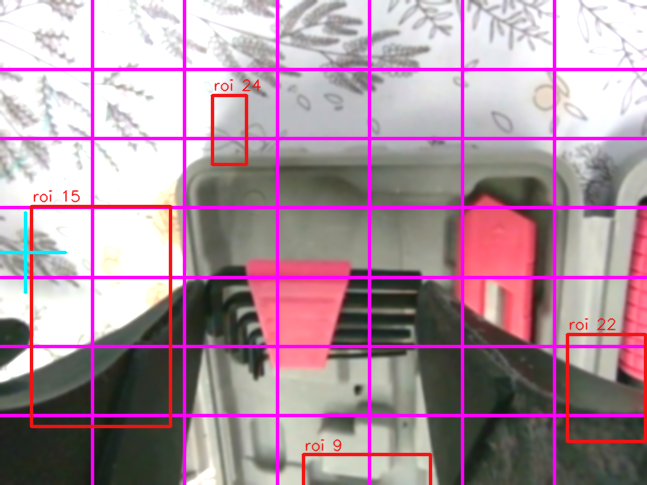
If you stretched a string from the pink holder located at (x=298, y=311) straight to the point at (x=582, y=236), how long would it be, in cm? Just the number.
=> 8.1
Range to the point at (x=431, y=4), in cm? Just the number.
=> 15.5
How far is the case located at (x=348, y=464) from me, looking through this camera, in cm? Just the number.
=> 19.4
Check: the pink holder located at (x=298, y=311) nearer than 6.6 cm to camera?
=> No.
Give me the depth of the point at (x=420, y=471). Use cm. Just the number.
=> 9.3
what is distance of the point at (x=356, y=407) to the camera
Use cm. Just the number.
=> 19.2
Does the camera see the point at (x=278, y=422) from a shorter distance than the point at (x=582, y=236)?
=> No.
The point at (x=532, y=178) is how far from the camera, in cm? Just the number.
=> 14.7
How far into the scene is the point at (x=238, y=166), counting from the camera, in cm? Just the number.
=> 16.0
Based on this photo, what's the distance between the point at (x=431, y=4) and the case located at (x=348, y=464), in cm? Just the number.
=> 16.0
